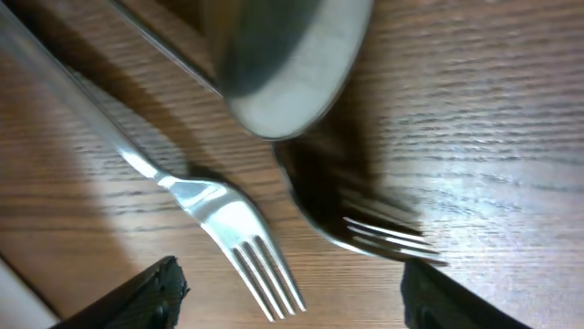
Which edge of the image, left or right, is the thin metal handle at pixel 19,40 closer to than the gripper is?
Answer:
Left.
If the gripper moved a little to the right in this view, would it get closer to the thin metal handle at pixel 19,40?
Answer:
No.
